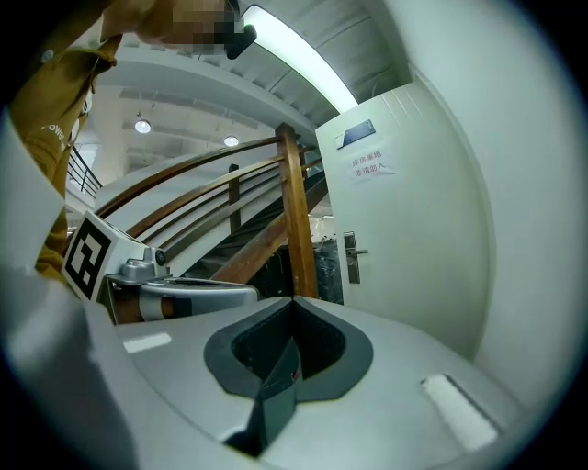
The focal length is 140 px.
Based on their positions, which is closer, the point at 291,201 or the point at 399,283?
the point at 399,283

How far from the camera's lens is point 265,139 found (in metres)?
1.06

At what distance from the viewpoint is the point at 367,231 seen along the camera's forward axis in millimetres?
780

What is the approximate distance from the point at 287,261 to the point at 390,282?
1.14m

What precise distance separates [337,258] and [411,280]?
3.176 ft

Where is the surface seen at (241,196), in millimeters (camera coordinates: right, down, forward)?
(-931, -627, 2284)

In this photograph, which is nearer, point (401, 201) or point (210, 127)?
point (401, 201)

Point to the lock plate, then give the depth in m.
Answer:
(350, 258), 0.853 m

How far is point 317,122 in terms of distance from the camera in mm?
1432

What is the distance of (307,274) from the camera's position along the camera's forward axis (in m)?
1.11

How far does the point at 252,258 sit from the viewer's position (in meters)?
0.96

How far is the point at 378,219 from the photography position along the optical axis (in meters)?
0.73

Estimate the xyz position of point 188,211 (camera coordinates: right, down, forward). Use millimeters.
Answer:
(-1513, -305, 1692)

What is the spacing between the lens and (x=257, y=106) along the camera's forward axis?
953 millimetres

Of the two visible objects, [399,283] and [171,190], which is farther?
[171,190]

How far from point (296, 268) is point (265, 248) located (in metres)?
0.31

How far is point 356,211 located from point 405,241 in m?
0.33

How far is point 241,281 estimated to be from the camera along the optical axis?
87.8cm
